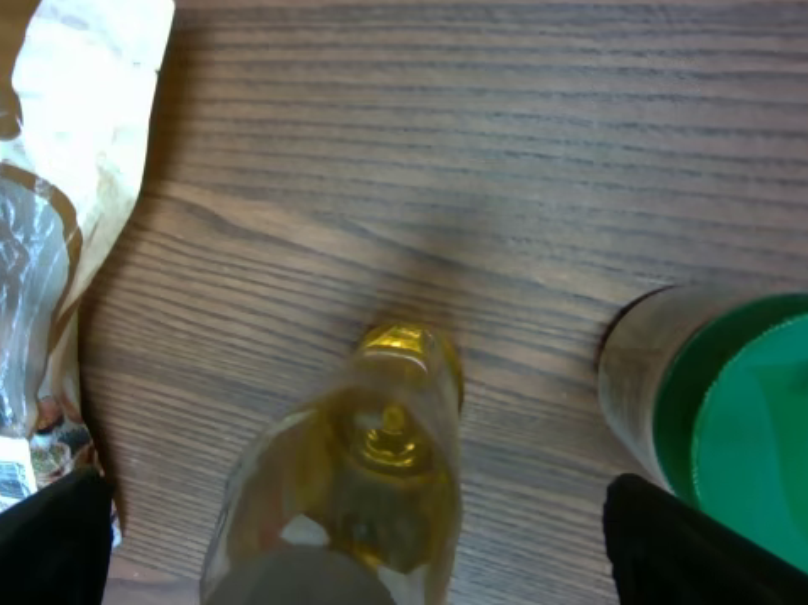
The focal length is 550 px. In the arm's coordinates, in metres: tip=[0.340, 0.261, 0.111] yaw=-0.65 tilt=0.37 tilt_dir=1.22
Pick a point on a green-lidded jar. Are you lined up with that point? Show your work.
Green-lidded jar: pixel (758, 386)
Where the gripper would land: (409, 366)
Offset right in the picture ≈ 0.081 m
Offset up in the picture ≈ 0.015 m, ignoring height (the point only appears below the landing spot because of the viewpoint)
Picture right, in the arm's axes = (cos(yaw), sin(yaw)) = (cos(-0.65), sin(-0.65)) = (0.796, -0.605)
Picture up, in the arm's axes = (-sin(yaw), cos(yaw)) = (0.605, 0.796)
Move = offset right · picture right + offset up · picture up = 0.081 · (0.796, -0.605) + 0.015 · (0.605, 0.796) = (0.074, -0.037) m
Goal = tip + move = (0.340, 0.261) + (0.074, -0.037) = (0.414, 0.224) m
Length of the move = √(0.074² + (-0.037)²) = 0.083 m
Lined up (within 0.02 m)? 0.083 ≥ 0.02, so no
